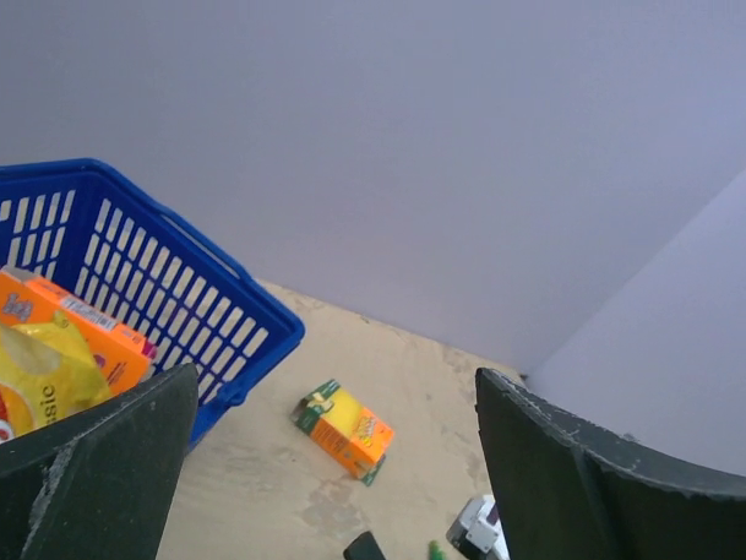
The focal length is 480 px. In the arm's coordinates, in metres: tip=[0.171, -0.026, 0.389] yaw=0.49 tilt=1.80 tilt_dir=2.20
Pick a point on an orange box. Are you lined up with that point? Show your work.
Orange box: at (20, 297)
Where the gripper would land if it went straight down: below the image
Error right in the image: about -0.186 m
Error up in the image: about 0.243 m
Image right, in the arm's axes = (cos(yaw), sin(yaw)) = (cos(0.49), sin(0.49)) = (0.882, 0.471)
Image up, in the arm's axes = (-sin(yaw), cos(yaw)) = (-0.471, 0.882)
Move = error right * image right + error up * image up = -0.186 * (0.882, 0.471) + 0.243 * (-0.471, 0.882) = (-0.279, 0.127) m
Goal = tip + move = (0.171, -0.026) + (-0.279, 0.127) = (-0.108, 0.101) m
Distance to move = sqrt((-0.279)^2 + 0.127^2) = 0.307 m
Lined up (within 0.02 m)? 0.307 >= 0.02, so no
